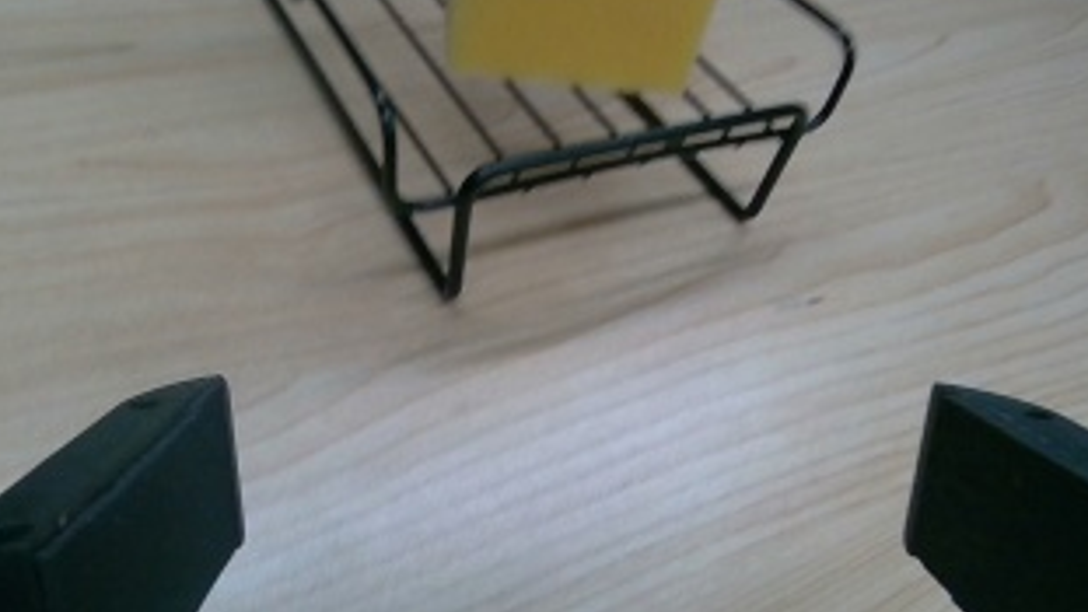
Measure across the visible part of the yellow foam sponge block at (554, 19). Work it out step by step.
Actual size ~ 6.9 cm
Endpoints: (449, 19), (704, 19)
Size in the image = 704 - 449 = 255 px
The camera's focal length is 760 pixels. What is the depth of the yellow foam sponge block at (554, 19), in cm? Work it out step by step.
Depth = focal length * actual size / size in the image = 760 * 6.9 / 255 = 20.6 cm
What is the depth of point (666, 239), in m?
0.237
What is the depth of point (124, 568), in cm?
7.0
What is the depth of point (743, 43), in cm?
32.2
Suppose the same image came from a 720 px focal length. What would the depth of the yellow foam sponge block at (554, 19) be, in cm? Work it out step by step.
Depth = focal length * actual size / size in the image = 720 * 6.9 / 255 = 19.5 cm
